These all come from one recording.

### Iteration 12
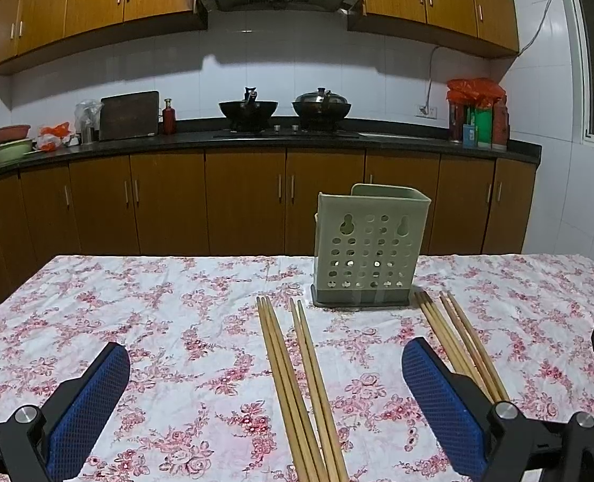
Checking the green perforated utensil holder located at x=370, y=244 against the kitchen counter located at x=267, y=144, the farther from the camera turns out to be the kitchen counter.
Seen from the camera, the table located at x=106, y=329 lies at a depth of 32 cm.
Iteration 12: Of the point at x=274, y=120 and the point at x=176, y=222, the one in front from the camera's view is the point at x=176, y=222.

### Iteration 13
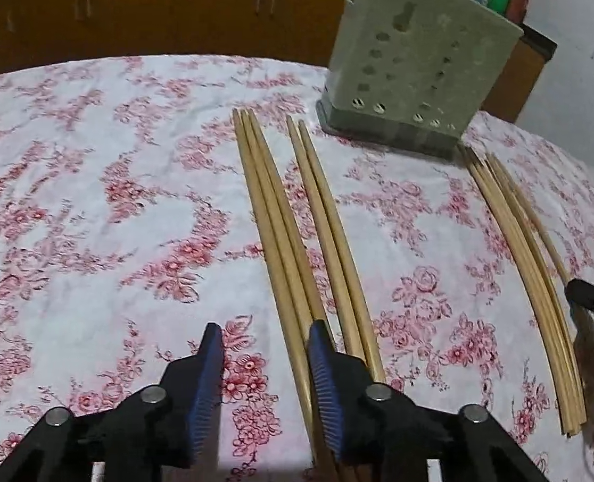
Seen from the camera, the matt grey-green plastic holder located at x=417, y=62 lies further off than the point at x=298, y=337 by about 6 cm.
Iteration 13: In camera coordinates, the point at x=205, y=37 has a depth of 111 cm.

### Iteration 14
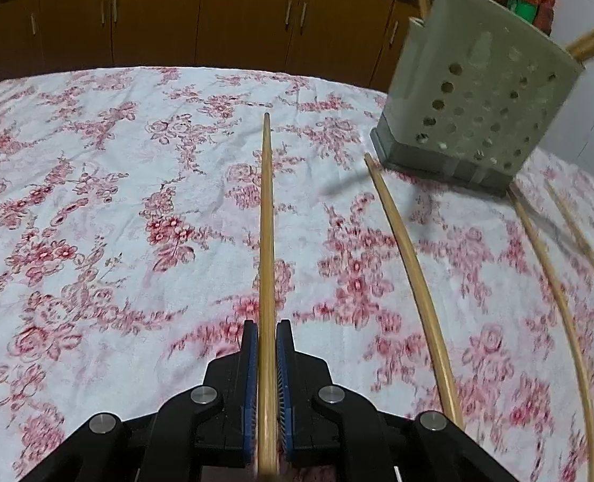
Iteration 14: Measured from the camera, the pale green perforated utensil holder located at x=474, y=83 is 17 cm away.
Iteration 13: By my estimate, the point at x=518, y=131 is 42 cm from the camera.
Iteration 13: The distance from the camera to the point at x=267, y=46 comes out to 118 cm.
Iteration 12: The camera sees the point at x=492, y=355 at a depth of 30 cm.
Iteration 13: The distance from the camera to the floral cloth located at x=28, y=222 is 14 cm.
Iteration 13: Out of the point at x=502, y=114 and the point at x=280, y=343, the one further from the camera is the point at x=502, y=114.
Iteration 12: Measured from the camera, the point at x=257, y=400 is 25 cm away.
